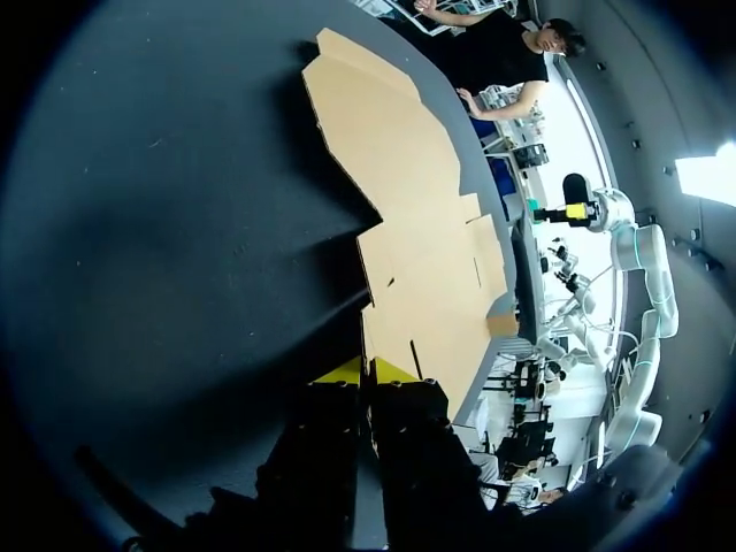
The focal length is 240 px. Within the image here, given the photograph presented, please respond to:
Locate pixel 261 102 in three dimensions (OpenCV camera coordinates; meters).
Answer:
(-0.062, -0.096, 0.105)

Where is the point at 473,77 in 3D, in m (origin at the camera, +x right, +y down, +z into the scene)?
(0.495, -0.929, 0.814)

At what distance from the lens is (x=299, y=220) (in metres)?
0.118

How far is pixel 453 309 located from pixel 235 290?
0.186 m

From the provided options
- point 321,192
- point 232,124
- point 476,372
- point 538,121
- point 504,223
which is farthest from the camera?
point 538,121

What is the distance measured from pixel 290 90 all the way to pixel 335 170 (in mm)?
67

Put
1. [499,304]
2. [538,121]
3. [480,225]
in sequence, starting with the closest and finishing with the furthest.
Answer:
1. [480,225]
2. [499,304]
3. [538,121]

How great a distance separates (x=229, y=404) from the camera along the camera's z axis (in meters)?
0.076

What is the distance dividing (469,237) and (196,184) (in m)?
0.279

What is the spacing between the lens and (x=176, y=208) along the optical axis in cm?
7.2

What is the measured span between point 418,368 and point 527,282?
1.303 meters

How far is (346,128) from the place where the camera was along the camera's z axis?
0.133m

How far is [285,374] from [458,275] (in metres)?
0.187

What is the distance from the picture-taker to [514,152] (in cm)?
324.9

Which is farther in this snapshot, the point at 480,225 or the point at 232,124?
the point at 480,225

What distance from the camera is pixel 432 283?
0.622ft

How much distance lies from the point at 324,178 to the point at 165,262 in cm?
9.8

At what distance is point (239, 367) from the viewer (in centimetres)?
8.4

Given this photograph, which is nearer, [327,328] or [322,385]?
[322,385]

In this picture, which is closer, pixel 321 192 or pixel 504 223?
pixel 321 192

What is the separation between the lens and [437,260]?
0.200m

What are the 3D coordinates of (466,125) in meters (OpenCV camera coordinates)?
(0.248, -0.373, 0.512)

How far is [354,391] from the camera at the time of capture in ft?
0.259
